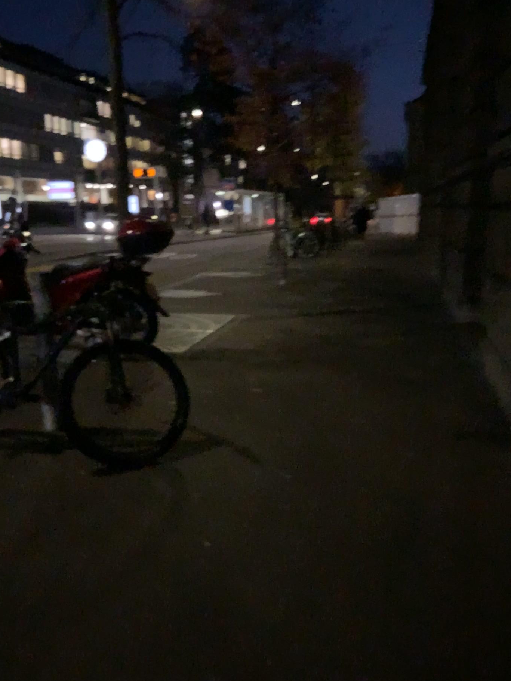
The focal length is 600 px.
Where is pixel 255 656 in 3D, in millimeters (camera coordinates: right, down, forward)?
(-1, 936, 1785)

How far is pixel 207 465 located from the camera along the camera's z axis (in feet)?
10.0

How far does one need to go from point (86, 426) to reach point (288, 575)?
1.82 meters

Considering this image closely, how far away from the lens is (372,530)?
2456 mm

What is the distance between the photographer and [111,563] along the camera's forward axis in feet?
7.33

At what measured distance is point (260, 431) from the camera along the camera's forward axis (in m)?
3.51

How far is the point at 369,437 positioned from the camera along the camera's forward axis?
3408mm

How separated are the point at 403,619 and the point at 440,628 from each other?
11cm

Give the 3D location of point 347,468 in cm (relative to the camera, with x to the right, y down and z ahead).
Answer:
(46, 65, 303)

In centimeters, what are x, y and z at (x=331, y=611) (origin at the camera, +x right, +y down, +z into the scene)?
(25, 89, 198)

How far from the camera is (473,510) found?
2591 mm

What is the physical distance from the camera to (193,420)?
3.71 m

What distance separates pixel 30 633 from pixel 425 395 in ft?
9.73

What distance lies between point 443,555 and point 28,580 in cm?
152

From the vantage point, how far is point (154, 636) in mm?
1863

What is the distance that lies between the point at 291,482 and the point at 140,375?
1.69m

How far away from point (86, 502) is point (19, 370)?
1069mm

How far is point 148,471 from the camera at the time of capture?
2999 millimetres
